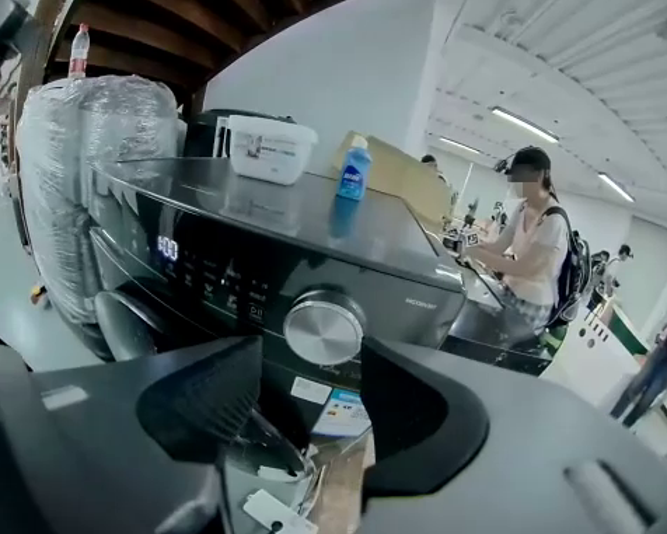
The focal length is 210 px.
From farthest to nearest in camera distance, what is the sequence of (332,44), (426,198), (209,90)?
(209,90) > (332,44) > (426,198)

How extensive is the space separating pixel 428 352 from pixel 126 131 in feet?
2.90

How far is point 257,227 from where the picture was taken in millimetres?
159

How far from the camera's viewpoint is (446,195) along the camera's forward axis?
0.88 meters

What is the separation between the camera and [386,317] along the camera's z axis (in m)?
0.17

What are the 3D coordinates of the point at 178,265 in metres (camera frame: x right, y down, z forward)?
(-0.158, 0.002, 0.184)

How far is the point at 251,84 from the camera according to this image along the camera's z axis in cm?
119.7

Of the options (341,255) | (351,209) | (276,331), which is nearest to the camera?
(341,255)

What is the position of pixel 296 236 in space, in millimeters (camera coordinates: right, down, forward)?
(-29, -24, 162)

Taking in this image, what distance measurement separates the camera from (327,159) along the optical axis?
1425 mm

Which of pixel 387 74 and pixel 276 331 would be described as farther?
pixel 387 74

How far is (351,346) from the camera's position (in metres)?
0.16

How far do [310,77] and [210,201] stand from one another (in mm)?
1588

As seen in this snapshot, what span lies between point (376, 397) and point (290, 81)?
70.42 inches

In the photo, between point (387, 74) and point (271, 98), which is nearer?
point (387, 74)

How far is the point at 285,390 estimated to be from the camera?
21.7 centimetres

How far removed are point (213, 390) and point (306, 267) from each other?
4.27 inches

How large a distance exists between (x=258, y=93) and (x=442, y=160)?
17.186 ft

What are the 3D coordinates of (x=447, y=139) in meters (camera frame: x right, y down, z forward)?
(3.124, -3.260, 4.700)

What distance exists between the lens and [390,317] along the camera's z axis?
0.550ft

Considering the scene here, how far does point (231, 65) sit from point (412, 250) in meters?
2.03

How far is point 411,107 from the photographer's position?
3.876 feet

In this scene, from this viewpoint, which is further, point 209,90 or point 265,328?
point 209,90
